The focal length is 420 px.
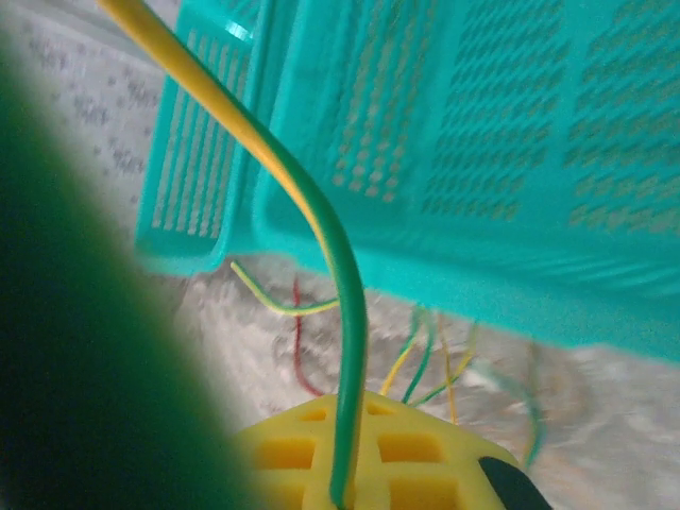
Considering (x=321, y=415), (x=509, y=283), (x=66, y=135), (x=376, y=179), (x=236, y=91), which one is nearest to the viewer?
(x=321, y=415)

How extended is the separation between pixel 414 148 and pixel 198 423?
388mm

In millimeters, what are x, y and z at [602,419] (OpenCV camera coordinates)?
(119, 75, 188)

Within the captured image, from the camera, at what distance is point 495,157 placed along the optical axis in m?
0.252

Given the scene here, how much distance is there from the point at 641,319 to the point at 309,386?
0.955 ft

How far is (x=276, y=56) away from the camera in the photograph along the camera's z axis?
30.9cm

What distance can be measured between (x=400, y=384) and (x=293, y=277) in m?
0.162

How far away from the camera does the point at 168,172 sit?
49.4cm

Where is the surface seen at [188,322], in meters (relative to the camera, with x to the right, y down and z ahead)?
(-0.216, 0.095, 0.586)

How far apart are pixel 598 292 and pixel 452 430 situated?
0.062m

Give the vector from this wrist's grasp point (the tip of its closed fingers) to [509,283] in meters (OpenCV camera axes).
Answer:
(0.049, -0.027, 0.031)

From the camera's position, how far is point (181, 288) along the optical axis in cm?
63.3

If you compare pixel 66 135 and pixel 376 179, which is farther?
pixel 66 135

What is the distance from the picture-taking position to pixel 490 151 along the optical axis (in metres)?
0.254

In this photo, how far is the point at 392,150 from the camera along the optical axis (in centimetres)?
28.5

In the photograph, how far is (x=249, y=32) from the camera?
535mm

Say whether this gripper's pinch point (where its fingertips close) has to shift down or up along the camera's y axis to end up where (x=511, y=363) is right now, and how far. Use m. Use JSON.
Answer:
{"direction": "down", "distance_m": 0.024}

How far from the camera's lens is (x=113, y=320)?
0.636 m

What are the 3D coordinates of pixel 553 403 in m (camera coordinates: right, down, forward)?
(0.105, 0.074, 0.205)

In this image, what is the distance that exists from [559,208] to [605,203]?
0.022 meters

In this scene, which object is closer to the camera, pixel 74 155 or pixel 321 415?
pixel 321 415

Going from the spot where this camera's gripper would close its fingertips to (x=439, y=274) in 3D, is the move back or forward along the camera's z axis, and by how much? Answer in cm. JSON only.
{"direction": "forward", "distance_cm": 5.0}

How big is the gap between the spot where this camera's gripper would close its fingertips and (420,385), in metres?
0.187

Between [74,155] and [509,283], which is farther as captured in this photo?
[74,155]

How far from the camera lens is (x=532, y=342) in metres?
0.218

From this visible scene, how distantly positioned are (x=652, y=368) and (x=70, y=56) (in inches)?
30.01

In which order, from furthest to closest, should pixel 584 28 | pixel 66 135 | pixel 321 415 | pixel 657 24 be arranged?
pixel 66 135 → pixel 584 28 → pixel 657 24 → pixel 321 415
